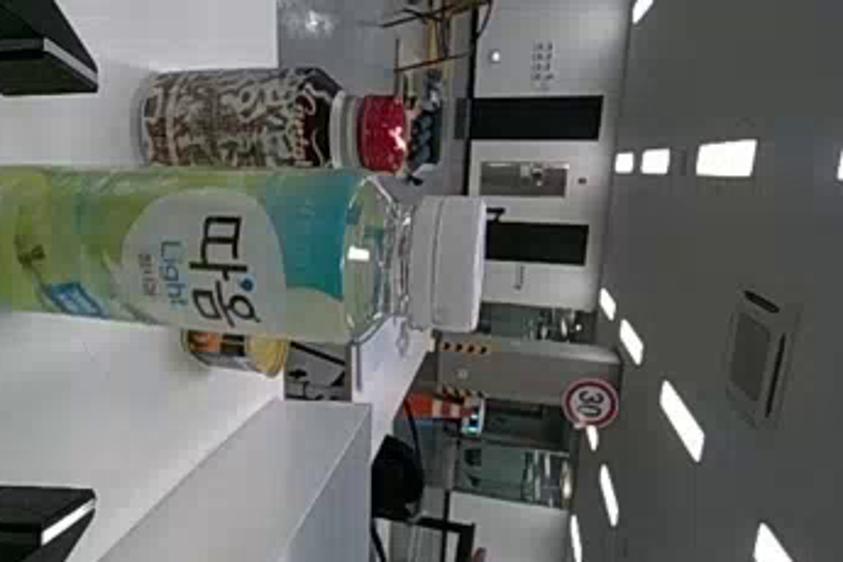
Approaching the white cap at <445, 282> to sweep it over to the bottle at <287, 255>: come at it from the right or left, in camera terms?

Right.

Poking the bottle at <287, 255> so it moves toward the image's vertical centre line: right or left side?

Left.

